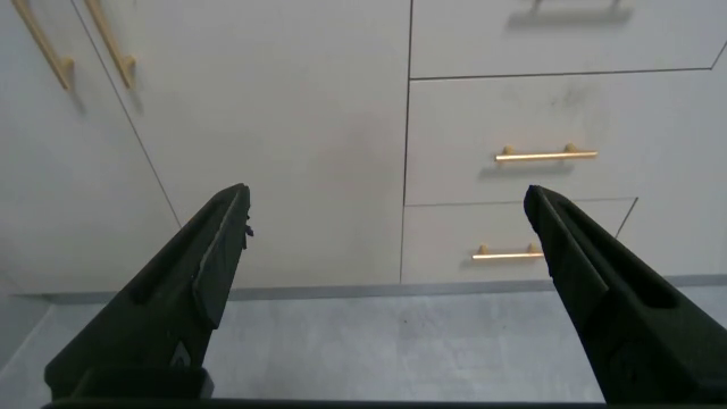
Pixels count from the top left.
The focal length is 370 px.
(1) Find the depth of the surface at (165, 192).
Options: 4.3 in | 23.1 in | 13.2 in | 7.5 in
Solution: 23.1 in
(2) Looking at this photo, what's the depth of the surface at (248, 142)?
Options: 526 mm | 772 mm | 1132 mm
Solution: 526 mm
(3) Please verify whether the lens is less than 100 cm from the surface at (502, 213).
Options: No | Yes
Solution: Yes
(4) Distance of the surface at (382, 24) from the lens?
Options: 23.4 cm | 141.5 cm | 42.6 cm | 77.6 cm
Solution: 42.6 cm
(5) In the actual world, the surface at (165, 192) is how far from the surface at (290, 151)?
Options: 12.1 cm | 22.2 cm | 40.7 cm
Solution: 22.2 cm
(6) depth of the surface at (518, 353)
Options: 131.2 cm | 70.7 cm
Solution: 70.7 cm
